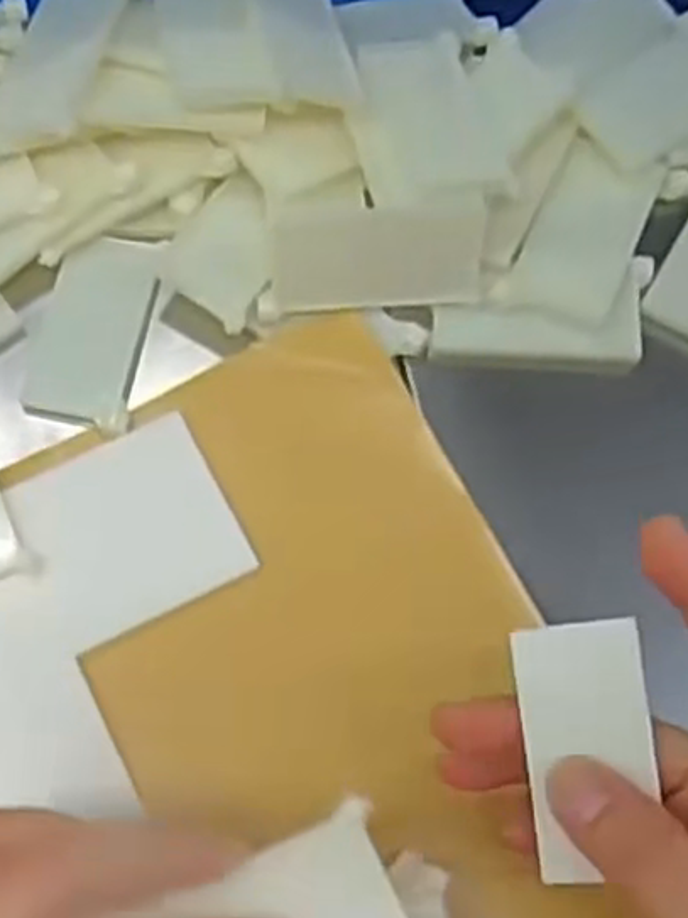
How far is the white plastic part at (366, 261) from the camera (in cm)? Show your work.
Edge pixels: (273, 262), (482, 247)
Physical span ≈ 7.2 cm
Span in pixels = √((482 − 273)² + (262 − 247)²) = 210 px
Focal length ≈ 1120 px
Depth = focal length × physical span ÷ span in pixels = 1120 × 7.2 ÷ 210 = 38.4 cm
